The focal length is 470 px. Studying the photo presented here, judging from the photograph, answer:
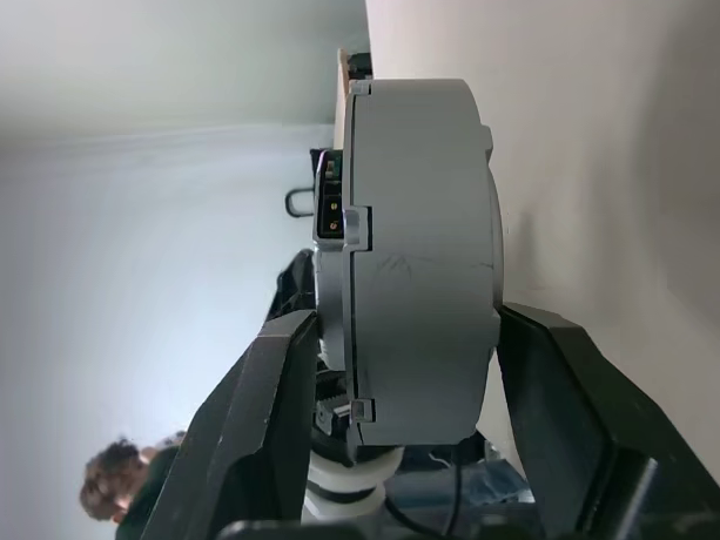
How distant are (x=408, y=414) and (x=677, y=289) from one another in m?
0.091

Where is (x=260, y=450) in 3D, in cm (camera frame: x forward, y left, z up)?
(6.0, 1.3, -2.4)

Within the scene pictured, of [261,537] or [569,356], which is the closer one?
[261,537]

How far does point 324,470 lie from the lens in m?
0.245

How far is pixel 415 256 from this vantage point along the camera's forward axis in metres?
0.085

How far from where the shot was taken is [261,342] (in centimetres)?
8.1

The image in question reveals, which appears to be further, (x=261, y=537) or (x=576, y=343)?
(x=576, y=343)

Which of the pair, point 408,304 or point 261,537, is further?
point 408,304

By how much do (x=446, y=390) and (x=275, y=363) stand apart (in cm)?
3.7

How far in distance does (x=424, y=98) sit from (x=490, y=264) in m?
0.041

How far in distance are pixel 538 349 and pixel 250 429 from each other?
4.9 cm

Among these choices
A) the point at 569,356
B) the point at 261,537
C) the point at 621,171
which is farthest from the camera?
the point at 621,171

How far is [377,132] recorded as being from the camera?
9.4cm

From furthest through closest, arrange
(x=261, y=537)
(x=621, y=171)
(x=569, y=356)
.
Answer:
(x=621, y=171), (x=569, y=356), (x=261, y=537)

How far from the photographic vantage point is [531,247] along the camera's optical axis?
219 mm

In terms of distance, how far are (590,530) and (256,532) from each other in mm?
48

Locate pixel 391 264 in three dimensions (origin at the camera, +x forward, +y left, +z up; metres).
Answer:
(0.085, -0.006, 0.001)

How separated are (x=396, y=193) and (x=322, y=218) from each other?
1.9 centimetres

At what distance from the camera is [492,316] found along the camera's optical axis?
0.283ft

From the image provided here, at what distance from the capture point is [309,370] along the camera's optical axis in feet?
0.299

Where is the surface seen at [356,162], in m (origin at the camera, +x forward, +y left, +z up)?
(0.090, 0.001, 0.021)

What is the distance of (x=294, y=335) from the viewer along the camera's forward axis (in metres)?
0.084

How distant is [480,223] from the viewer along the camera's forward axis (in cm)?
8.6
